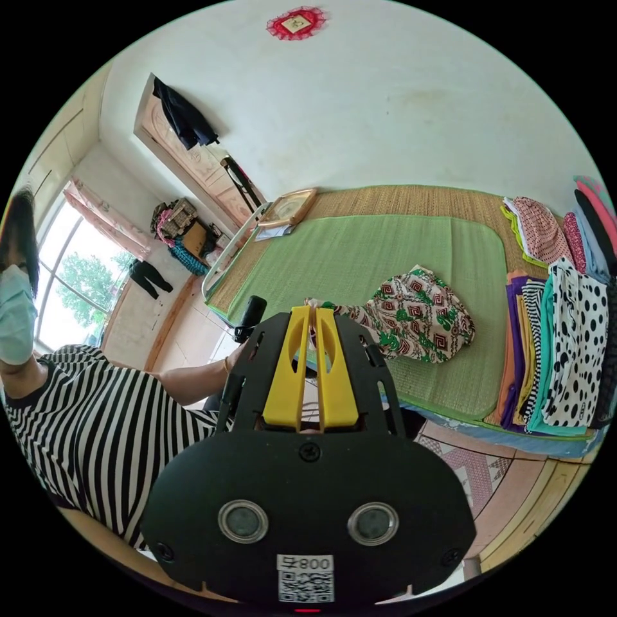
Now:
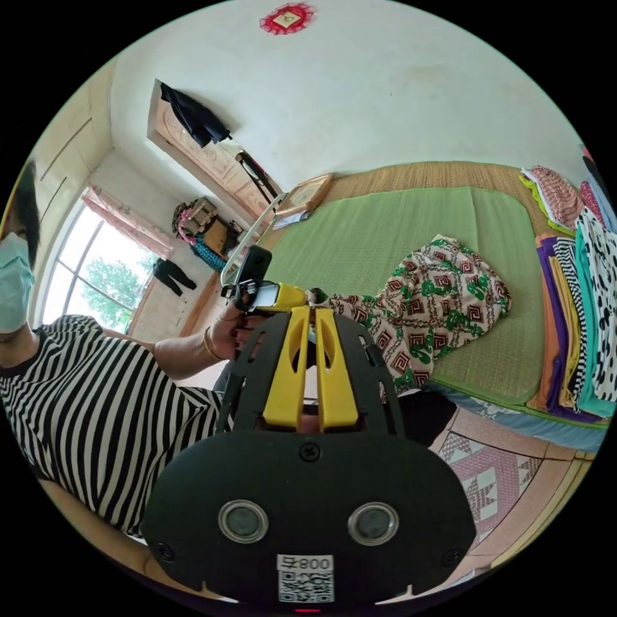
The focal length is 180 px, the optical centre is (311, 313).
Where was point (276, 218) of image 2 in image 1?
[258, 228]
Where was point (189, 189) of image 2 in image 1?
[171, 189]
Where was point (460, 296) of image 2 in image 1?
[429, 326]
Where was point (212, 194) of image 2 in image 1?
[193, 196]
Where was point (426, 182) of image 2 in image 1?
[408, 208]
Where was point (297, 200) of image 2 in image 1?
[280, 212]
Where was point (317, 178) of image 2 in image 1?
[302, 191]
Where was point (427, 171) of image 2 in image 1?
[410, 195]
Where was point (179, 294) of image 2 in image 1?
[155, 297]
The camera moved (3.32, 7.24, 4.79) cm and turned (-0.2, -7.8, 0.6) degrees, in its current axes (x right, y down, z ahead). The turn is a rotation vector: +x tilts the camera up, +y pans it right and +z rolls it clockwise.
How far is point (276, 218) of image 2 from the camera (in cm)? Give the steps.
Same point in image 1: (258, 228)
Lens distortion: too large to triangulate
Estimated depth ≈ 116.5 cm
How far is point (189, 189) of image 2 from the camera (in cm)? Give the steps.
Same point in image 1: (171, 189)
Lens distortion: too large to triangulate
Estimated depth ≈ 185.1 cm
